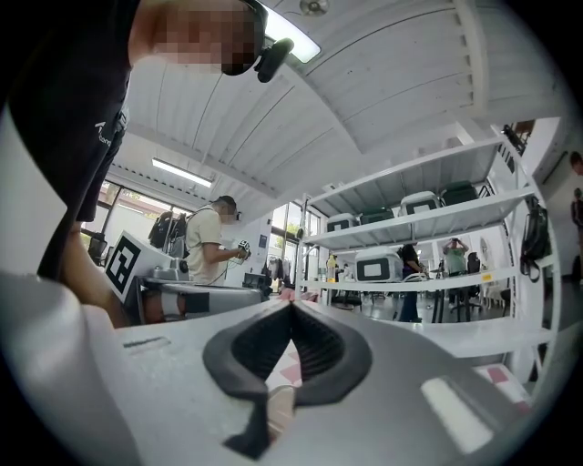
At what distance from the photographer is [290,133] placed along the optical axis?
1.891m

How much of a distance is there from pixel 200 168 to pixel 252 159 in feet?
4.282

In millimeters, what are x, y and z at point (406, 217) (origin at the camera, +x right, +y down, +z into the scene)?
(817, -94, 819)

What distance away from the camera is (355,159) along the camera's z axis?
2057 mm

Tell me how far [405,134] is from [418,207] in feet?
5.321

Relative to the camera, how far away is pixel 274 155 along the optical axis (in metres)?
2.349

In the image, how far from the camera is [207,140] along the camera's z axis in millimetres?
1979

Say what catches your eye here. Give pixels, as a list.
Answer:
- container (278,410)

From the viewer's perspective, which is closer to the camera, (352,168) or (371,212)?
(371,212)

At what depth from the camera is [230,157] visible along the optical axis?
2387mm

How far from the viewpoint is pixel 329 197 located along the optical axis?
1.490 metres

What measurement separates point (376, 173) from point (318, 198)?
68.7 cm

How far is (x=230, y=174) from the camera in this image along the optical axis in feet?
8.716

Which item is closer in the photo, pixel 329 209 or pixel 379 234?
pixel 379 234

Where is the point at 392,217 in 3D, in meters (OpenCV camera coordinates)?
(0.939, -0.124, 1.132)

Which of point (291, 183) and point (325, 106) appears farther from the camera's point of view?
point (291, 183)

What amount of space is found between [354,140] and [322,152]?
58.7cm

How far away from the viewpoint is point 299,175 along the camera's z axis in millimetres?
2815
